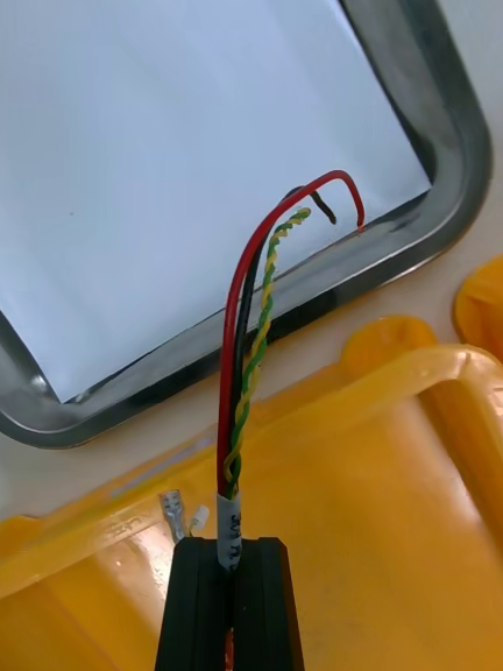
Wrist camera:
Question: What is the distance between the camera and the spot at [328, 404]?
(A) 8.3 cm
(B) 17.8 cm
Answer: (B) 17.8 cm

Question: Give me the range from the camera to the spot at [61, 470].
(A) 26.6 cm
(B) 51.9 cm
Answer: (A) 26.6 cm

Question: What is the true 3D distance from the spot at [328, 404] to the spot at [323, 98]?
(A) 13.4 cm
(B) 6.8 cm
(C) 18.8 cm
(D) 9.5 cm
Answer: (A) 13.4 cm

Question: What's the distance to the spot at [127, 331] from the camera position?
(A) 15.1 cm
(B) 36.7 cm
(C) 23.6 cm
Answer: (C) 23.6 cm

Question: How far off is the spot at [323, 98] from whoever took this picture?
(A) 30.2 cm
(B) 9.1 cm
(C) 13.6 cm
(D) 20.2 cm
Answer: (D) 20.2 cm

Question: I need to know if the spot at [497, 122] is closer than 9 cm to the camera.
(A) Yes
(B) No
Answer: (B) No

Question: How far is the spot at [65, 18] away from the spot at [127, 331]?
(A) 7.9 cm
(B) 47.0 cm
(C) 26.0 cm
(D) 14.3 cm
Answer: (D) 14.3 cm

